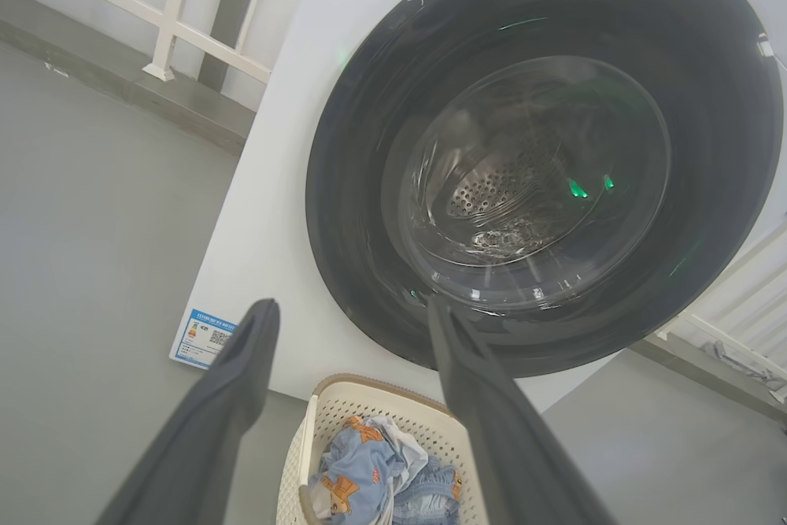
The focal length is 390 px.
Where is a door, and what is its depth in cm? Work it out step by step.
Pixel: (349, 198)
Edge pixels: (308, 170), (774, 170)
Span in the image = 774 - 308 = 466 px
Physical span ~ 46.1 cm
Depth = focal length * physical span / span in the image = 390 * 46.1 / 466 = 38.6 cm
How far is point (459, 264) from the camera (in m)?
0.520
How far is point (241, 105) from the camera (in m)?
1.200
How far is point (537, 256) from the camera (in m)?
0.515
